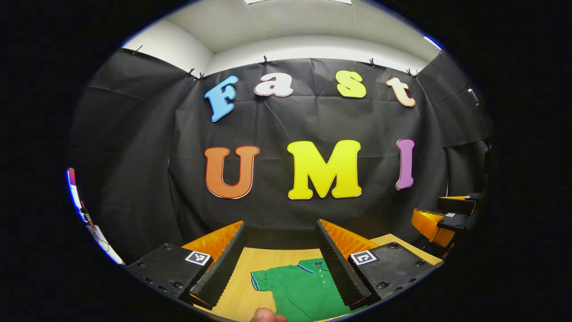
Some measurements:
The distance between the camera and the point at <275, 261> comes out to 518 mm.
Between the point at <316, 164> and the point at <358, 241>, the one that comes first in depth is the point at <358, 241>.
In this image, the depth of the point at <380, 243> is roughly 539 mm.
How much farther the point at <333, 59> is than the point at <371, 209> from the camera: 206 mm.
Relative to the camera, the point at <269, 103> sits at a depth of 778 mm.
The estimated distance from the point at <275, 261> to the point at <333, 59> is 1577 mm.
